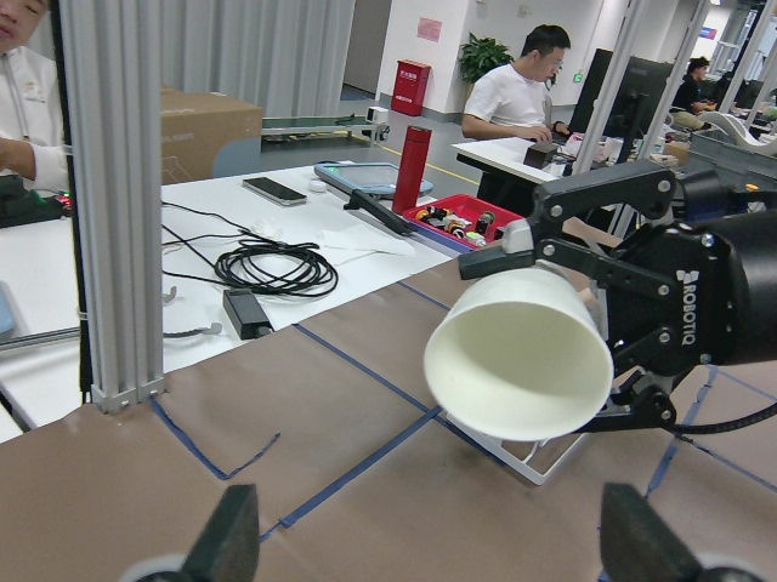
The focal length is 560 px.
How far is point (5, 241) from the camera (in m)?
0.957
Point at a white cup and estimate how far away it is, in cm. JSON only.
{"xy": [514, 327], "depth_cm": 31.6}
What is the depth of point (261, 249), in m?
1.103
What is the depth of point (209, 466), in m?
0.540
